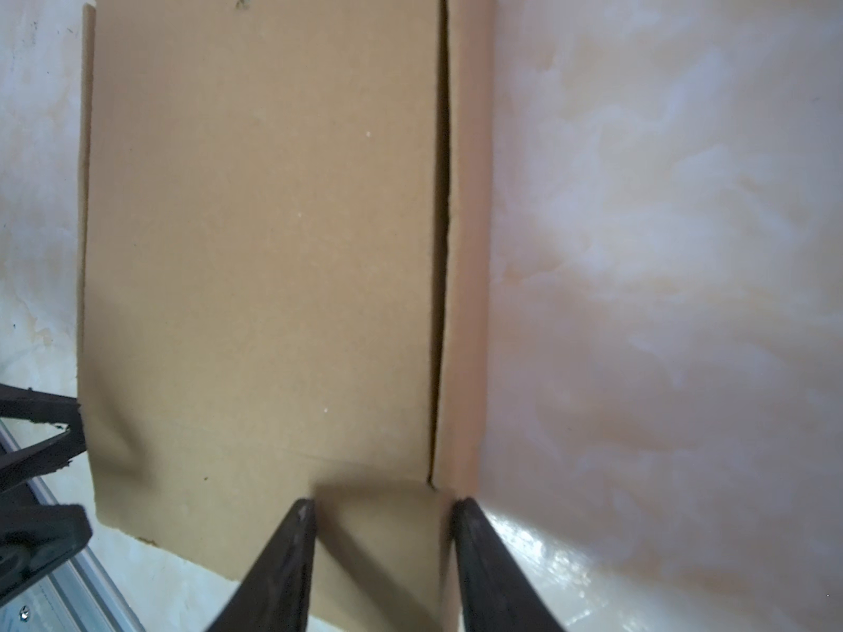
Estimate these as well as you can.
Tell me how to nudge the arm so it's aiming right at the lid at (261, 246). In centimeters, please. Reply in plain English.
To face the lid at (261, 246) head-on, the hand should translate 3.2 cm to the left and 5.9 cm up.
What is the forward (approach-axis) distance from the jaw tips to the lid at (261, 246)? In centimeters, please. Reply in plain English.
The approach depth from the fingertips to the lid at (261, 246) is about 3.7 cm.
